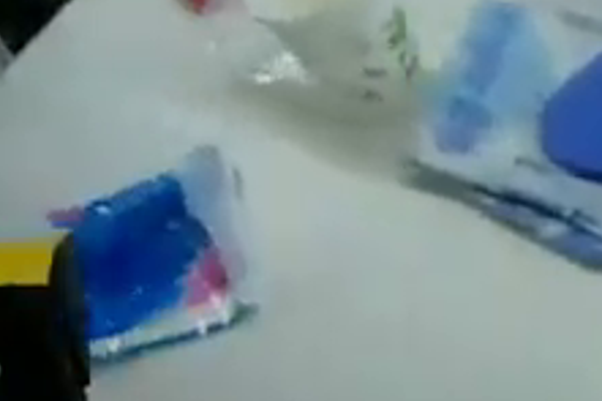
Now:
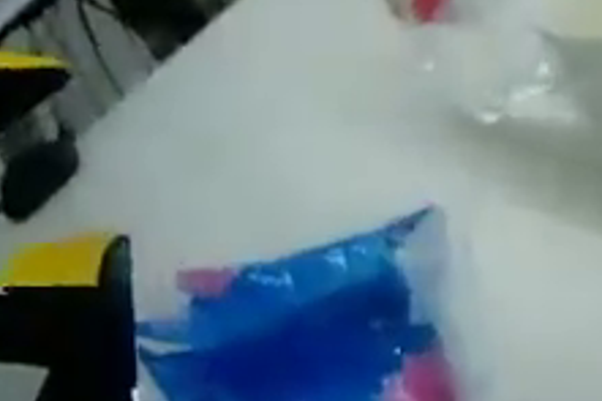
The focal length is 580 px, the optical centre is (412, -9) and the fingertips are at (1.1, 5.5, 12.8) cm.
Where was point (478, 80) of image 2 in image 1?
[248, 52]
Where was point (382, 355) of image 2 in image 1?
[182, 249]
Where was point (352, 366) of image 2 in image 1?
[163, 259]
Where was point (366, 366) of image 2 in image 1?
[172, 258]
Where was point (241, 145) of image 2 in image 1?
[83, 117]
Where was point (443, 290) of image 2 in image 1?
[224, 205]
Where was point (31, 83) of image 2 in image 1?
out of view
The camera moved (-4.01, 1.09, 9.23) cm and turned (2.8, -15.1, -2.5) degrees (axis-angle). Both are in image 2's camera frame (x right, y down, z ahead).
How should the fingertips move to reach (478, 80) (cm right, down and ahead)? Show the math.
Match in image 1: (248, 52)
Lens distortion: too large to triangulate
Estimated depth ≈ 25.0 cm
Right of the camera = (x - centre x) * depth / focal length = (478 - 412) * 25.0 / 580 = 2.8 cm
Down from the camera = (y - centre y) * depth / focal length = (80 - (-9)) * 25.0 / 580 = 3.8 cm
Offset = (right, down, depth) - fingertips = (2.8, 3.8, 25.0) - (1.1, 5.5, 12.8) = (1.7, -1.7, 12.2) cm
Would closing now pinch that exact spot? no
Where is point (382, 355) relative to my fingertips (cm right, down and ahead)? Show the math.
Match in image 1: (182, 249)
Lens distortion: too large to triangulate
Estimated depth ≈ 16.3 cm
Right of the camera ≈ -1.0 cm
Down from the camera ≈ 11.9 cm
Offset = (right, down, depth) - fingertips = (-1.0, 11.9, 16.3) - (1.1, 5.5, 12.8) = (-2.1, 6.4, 3.5) cm
Would closing now pinch that exact spot? no
